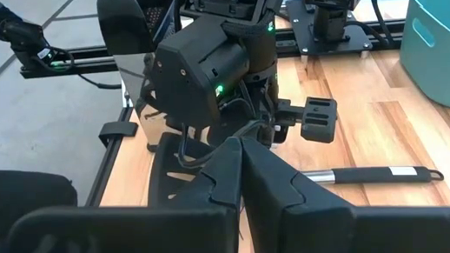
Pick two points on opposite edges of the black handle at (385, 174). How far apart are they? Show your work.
Real size ≈ 12.6 cm
Endpoints: (334, 175), (441, 173)
Size in pixels = √((441 - 334)² + (175 - 173)²) = 107 px
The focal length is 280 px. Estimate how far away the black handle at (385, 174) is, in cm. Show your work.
Depth = focal length · real size / size in pixels = 280 · 12.6 / 107 = 33.0 cm
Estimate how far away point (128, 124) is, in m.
0.457
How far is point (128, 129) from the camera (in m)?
0.449
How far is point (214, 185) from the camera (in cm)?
6.7
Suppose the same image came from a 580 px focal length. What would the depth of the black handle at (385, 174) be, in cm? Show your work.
Depth = focal length · real size / size in pixels = 580 · 12.6 / 107 = 68.3 cm
